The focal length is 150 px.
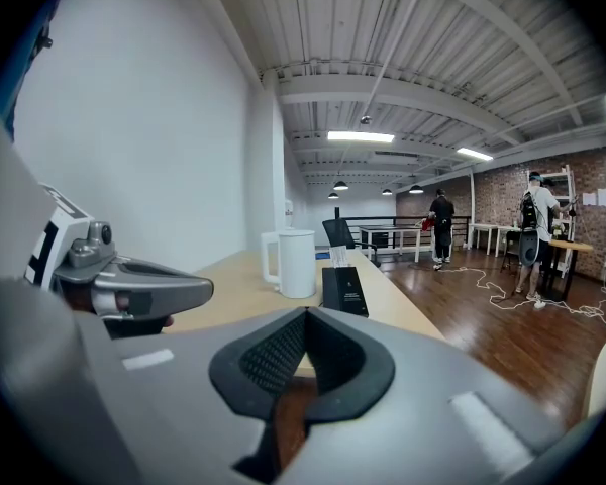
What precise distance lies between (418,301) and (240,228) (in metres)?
2.106

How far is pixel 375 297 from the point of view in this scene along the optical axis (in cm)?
47.7

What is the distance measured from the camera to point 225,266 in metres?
0.864

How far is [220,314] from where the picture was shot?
406 mm

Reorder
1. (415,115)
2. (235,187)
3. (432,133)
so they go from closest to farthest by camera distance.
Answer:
1. (235,187)
2. (415,115)
3. (432,133)

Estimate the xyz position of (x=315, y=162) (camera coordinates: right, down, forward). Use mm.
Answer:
(403, -2623, 4568)

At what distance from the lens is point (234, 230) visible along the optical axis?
1208mm

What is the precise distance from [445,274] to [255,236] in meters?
3.030

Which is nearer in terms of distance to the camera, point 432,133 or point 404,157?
point 432,133

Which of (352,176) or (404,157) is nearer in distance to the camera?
(404,157)

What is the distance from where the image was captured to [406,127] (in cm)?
238.5

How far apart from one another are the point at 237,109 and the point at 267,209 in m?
1.014

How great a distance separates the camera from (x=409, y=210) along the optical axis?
4285mm

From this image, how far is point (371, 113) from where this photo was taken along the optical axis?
2129 mm

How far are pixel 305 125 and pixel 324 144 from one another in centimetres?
72.3

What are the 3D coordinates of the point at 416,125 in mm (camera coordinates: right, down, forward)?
(2420, -2457, 2222)

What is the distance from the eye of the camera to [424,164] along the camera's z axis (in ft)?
11.374

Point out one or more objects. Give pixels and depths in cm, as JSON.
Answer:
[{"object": "telephone", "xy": [344, 291], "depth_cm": 42.2}]
